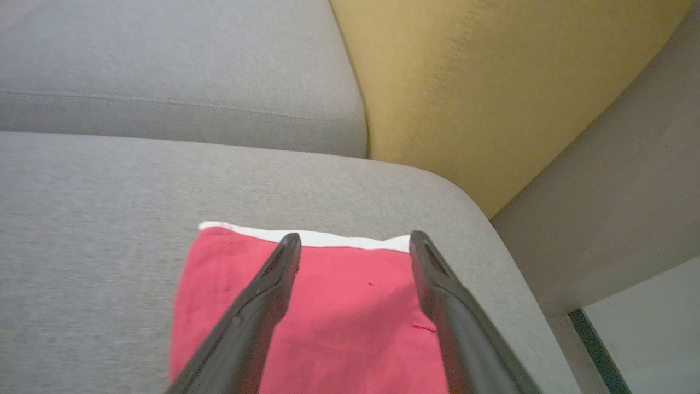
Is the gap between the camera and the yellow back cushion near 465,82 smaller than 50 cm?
yes
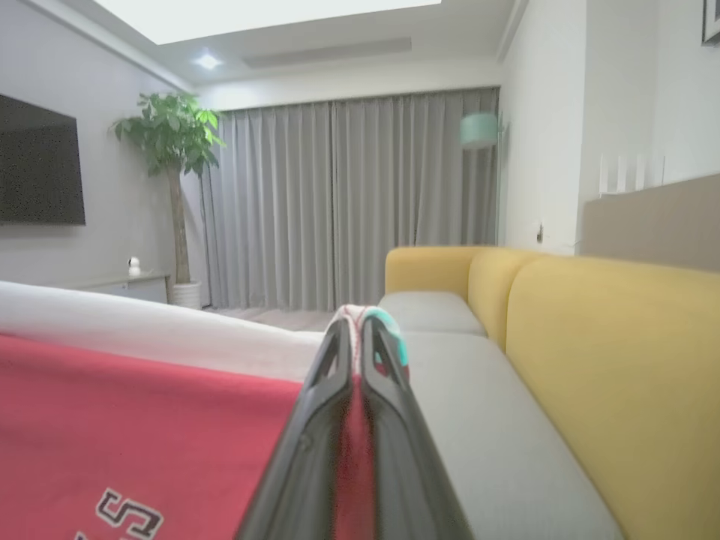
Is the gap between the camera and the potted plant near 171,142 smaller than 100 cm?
no
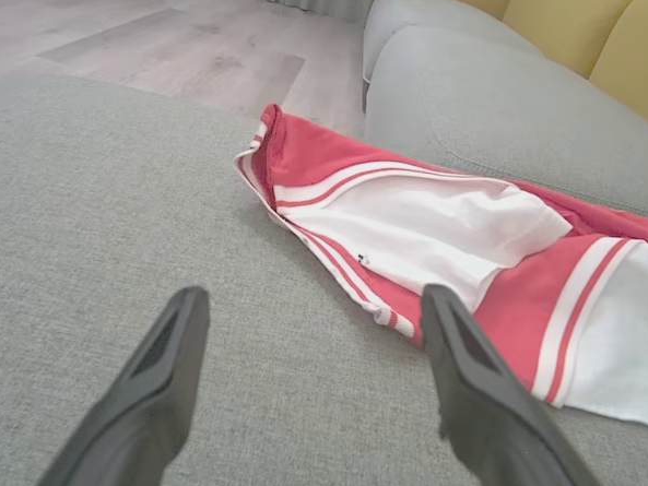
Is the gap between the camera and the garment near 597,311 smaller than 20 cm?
no
